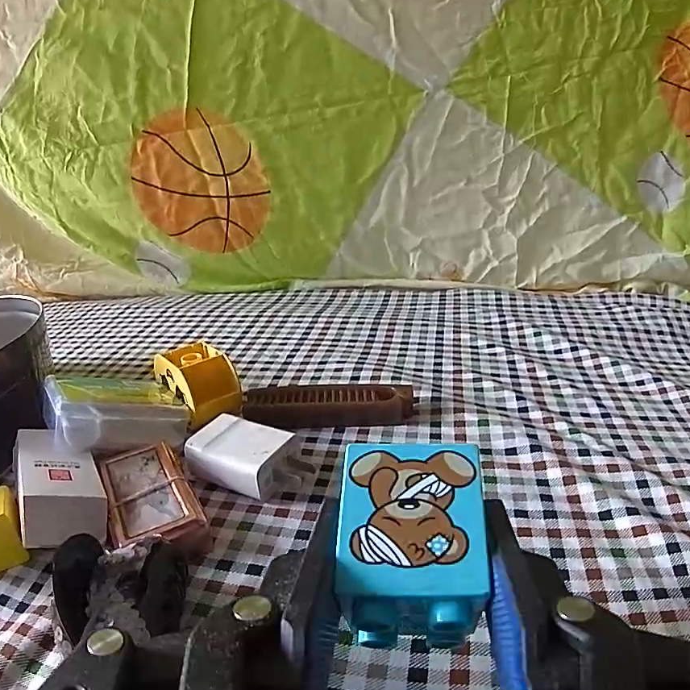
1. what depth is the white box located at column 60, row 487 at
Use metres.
~0.171 metres
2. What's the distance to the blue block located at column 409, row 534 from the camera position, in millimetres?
~99 millimetres
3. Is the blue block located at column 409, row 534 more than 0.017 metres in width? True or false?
true
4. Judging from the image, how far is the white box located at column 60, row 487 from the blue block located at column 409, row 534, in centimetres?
~16.6 centimetres
